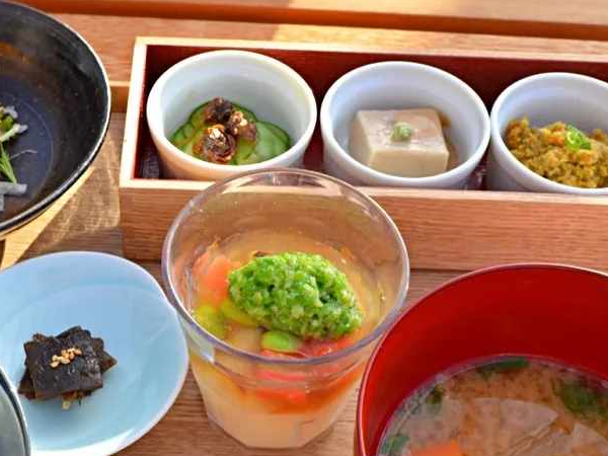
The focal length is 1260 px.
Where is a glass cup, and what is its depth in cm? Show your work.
Pixel: (274, 380)
Opposite edges: (266, 449), (300, 171)
Apparent size = √((300 - 266)² + (449 - 171)²) = 280 px
Physical size ≈ 8.9 cm
Depth = focal length · physical size / apparent size = 1260 · 8.9 / 280 = 40.0 cm
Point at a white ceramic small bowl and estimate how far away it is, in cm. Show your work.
Pixel: (402, 95)
Opposite edges: (319, 116), (489, 122)
Apparent size = √((489 - 319)² + (122 - 116)²) = 170 px
Physical size ≈ 6.4 cm
Depth = focal length · physical size / apparent size = 1260 · 6.4 / 170 = 47.4 cm
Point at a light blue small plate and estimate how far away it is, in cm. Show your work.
Pixel: (99, 314)
Opposite edges: (12, 268), (152, 426)
Apparent size = √((152 - 12)² + (426 - 268)²) = 211 px
Physical size ≈ 7.3 cm
Depth = focal length · physical size / apparent size = 1260 · 7.3 / 211 = 43.6 cm
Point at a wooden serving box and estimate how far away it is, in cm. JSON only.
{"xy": [435, 212], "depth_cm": 43.7}
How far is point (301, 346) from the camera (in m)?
0.386
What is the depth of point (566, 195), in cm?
43.6
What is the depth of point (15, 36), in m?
0.498
